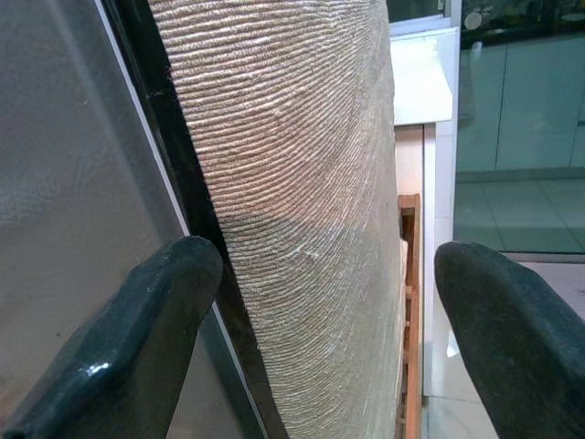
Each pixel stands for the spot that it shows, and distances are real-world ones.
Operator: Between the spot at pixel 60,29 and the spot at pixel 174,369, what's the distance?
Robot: 82 mm
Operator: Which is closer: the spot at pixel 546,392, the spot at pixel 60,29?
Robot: The spot at pixel 546,392
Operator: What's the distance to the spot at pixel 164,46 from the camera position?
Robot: 75 mm
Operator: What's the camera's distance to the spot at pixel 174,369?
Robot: 75 mm
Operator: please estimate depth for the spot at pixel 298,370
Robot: 130 mm
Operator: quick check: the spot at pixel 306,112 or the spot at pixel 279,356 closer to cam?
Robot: The spot at pixel 306,112
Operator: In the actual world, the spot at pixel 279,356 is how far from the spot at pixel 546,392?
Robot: 79 mm
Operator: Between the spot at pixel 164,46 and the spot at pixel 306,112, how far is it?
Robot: 41 mm
